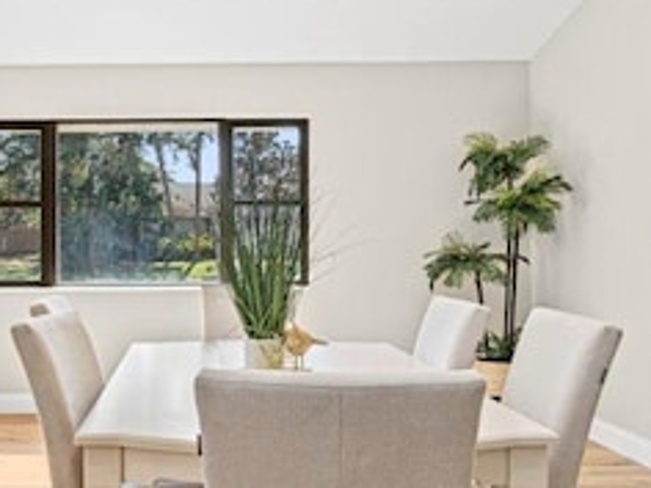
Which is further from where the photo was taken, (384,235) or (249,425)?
(384,235)

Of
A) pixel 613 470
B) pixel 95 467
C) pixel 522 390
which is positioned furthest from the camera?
pixel 613 470

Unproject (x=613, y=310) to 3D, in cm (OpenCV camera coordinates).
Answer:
(145, 34, 484)

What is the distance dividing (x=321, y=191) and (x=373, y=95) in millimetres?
707

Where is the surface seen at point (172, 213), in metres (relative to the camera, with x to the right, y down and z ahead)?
(-1.03, -0.20, 5.58)

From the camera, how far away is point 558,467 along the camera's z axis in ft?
7.07

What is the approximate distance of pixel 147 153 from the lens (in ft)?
18.1

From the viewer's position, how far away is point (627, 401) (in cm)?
475

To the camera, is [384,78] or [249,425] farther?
[384,78]

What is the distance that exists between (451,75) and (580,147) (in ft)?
3.23

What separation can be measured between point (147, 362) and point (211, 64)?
309cm

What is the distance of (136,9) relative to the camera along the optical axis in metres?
4.77

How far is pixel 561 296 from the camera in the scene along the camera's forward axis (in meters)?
5.41

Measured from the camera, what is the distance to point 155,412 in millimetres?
2035

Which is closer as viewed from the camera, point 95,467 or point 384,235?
point 95,467

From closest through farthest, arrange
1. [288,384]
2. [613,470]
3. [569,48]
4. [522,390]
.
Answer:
[288,384], [522,390], [613,470], [569,48]

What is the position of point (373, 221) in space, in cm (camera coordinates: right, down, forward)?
(27, -14, 566)

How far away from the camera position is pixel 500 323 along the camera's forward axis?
19.0 ft

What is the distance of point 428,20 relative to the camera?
523 cm

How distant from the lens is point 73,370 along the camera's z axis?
7.62 ft

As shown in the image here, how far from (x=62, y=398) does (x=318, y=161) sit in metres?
3.77

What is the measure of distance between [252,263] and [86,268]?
3400 mm

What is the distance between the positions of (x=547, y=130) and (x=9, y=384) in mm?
3733
